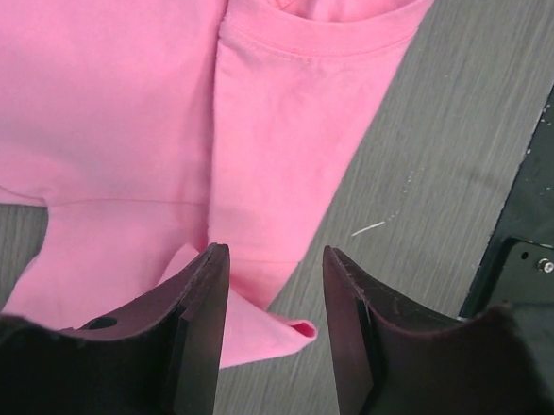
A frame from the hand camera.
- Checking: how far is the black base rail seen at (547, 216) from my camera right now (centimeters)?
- 27.3 centimeters
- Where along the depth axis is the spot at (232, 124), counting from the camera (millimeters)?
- 206 millimeters
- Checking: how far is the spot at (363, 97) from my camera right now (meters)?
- 0.212 meters
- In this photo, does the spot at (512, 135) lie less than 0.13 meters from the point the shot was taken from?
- nope
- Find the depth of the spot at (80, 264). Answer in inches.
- 8.2 inches
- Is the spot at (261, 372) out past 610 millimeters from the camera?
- nope
